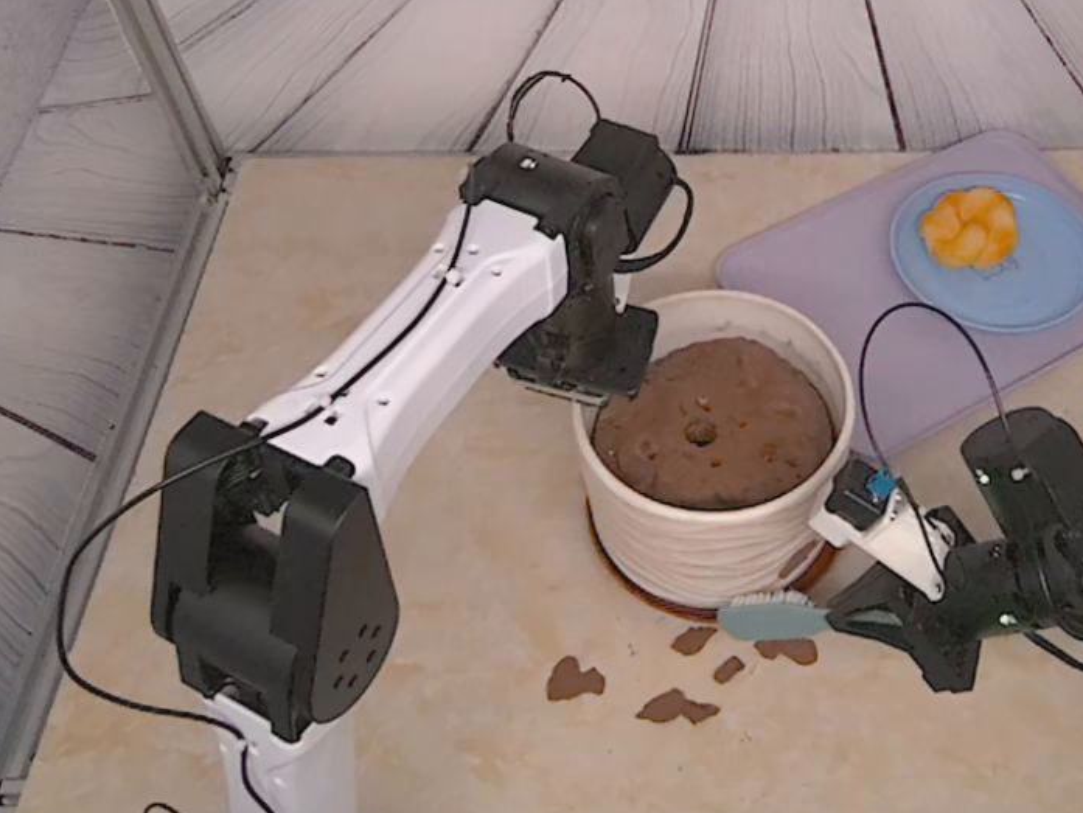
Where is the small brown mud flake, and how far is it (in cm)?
(670, 703), 87.3 cm
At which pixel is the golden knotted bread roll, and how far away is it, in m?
(970, 229), 1.123 m
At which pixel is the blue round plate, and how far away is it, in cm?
(1051, 275), 112.6 cm
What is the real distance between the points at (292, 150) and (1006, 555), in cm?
88.4
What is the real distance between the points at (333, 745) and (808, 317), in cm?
45.0
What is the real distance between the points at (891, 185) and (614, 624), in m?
0.53
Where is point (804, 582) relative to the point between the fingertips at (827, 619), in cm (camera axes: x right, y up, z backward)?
-0.7, -0.5, -10.4
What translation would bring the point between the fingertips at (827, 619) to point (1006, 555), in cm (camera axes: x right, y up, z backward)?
10.0, 6.5, 8.3
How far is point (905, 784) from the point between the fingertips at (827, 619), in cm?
14.7
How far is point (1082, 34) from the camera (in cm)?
115.9
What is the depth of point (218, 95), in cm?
120.7
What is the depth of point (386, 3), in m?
1.13
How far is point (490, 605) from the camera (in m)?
0.92
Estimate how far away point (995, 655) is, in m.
0.89
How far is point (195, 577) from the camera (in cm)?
50.8
